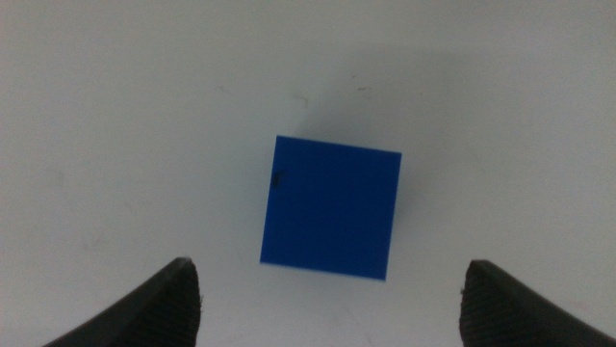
Query: how far away is the spot at (79, 75) from the spot at (21, 149)
A) 4.9 centimetres
B) 2.3 centimetres
Result: A)
Query: Distance from camera to the spot at (240, 20): does it exceed 32 centimetres?
A) No
B) Yes
Result: A)
Query: i need the depth for the spot at (131, 182)
A) 22.6 centimetres
B) 11.4 centimetres
Result: A)
Query: How far from the camera would you say the spot at (400, 279) is?
A) 10.9 centimetres
B) 22.0 centimetres
C) 2.7 centimetres
D) 5.4 centimetres
Result: B)
Query: From the camera's point of view, is the spot at (21, 149) more than 30 centimetres away?
A) Yes
B) No
Result: B)
Query: I'm checking: the spot at (63, 306) further than 29 centimetres from the camera?
A) No
B) Yes
Result: A)
Query: Is the spot at (535, 278) less than 10 centimetres from the camera?
A) No
B) Yes
Result: A)
